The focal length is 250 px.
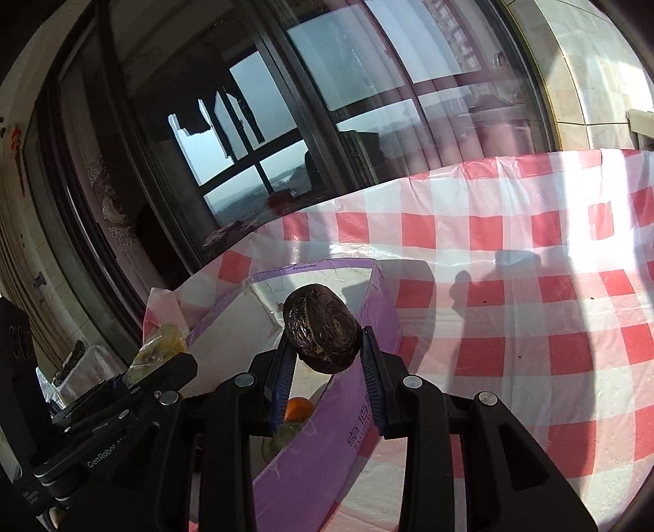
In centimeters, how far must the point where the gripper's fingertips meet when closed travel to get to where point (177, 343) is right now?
10.2

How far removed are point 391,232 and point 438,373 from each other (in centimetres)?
23.2

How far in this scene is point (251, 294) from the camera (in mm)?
411

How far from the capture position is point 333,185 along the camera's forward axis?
470 mm

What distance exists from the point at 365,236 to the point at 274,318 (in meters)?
0.213

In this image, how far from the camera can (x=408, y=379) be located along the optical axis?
7.4cm

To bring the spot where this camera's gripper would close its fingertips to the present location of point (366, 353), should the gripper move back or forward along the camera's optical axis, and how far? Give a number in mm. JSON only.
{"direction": "back", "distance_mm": 32}

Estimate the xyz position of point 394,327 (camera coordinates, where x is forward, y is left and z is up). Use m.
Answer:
(0.290, -0.078, -0.066)

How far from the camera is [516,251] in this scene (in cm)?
30.8

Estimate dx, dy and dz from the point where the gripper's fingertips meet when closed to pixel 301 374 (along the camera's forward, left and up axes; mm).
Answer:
(205, 40, -108)

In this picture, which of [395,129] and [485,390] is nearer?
[485,390]

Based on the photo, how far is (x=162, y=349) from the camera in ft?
0.441

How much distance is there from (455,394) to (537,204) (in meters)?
0.287

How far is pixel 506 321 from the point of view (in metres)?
0.250

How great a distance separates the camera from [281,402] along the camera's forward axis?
7.6 centimetres

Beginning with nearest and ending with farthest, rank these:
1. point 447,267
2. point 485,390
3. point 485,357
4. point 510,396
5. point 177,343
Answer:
1. point 177,343
2. point 510,396
3. point 485,390
4. point 485,357
5. point 447,267

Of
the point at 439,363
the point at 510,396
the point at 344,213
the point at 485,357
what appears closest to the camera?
the point at 510,396

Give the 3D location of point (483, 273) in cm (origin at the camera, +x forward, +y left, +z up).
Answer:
(33.5, -23.6, -0.3)

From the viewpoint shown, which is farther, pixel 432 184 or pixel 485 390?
pixel 432 184

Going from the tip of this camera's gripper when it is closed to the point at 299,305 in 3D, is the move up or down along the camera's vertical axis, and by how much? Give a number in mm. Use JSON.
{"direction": "up", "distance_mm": 22}

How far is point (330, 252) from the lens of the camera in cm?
45.4

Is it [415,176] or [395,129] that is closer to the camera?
[415,176]

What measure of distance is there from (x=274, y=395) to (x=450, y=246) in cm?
36.0

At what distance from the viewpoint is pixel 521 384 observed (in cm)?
17.8

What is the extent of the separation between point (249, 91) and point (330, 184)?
306 millimetres

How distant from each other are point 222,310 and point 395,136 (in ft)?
1.803

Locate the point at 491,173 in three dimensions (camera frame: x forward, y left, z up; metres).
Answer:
(0.278, -0.227, 0.137)
